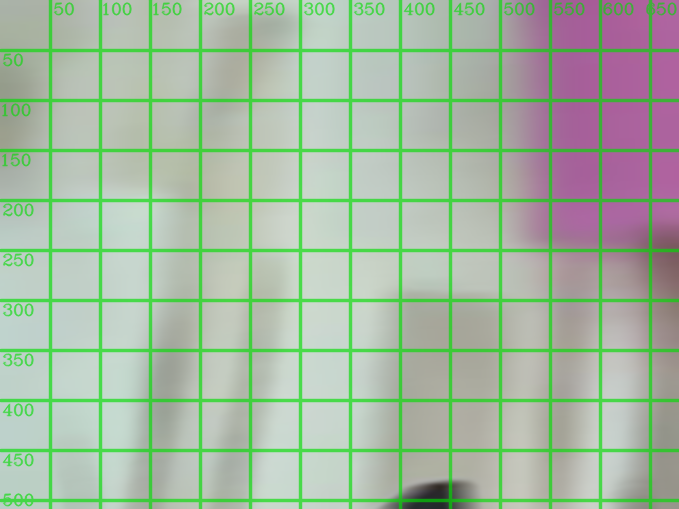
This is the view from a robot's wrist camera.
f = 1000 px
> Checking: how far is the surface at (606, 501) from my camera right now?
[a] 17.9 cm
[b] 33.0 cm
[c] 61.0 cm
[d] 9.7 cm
[b]
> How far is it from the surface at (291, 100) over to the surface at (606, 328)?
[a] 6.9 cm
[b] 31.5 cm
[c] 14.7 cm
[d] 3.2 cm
[c]
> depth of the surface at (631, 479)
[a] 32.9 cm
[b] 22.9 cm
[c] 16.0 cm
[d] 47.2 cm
[a]
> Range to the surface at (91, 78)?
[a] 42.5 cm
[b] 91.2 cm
[a]
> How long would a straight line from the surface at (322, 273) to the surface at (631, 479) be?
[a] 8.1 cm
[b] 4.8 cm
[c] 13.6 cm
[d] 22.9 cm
[c]
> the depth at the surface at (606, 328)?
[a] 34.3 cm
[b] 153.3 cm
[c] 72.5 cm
[a]
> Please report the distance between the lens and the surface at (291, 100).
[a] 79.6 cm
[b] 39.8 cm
[b]
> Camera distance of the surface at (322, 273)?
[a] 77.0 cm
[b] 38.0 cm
[b]
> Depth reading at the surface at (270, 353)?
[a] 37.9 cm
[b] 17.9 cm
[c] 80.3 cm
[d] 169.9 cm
[a]
